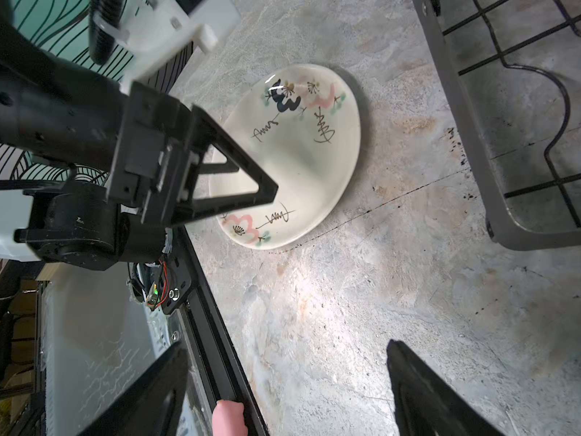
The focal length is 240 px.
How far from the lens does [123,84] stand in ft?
0.47

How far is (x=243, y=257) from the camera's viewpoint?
28.8 cm

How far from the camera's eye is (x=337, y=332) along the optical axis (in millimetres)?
213

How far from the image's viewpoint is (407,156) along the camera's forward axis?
8.27 inches

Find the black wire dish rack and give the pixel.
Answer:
(492, 151)

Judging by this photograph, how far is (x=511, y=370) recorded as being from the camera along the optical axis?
15.3 centimetres

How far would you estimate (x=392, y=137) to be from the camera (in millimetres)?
221

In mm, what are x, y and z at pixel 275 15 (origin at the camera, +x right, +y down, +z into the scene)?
(-21, -272, 347)

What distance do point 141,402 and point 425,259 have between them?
189 mm

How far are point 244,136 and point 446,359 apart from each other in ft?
0.97

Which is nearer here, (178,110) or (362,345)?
(178,110)

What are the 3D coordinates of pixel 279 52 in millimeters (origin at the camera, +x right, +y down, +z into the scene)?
(-15, -209, 327)

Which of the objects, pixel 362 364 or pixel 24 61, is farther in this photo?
pixel 24 61

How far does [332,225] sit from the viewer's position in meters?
0.24

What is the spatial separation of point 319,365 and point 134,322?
318mm

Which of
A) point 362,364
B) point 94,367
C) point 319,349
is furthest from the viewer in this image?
point 94,367

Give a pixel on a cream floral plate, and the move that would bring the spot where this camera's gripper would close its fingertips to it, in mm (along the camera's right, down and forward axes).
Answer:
(304, 161), offset (18, -106, 171)

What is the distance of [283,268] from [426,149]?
0.17m

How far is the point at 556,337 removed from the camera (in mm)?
146
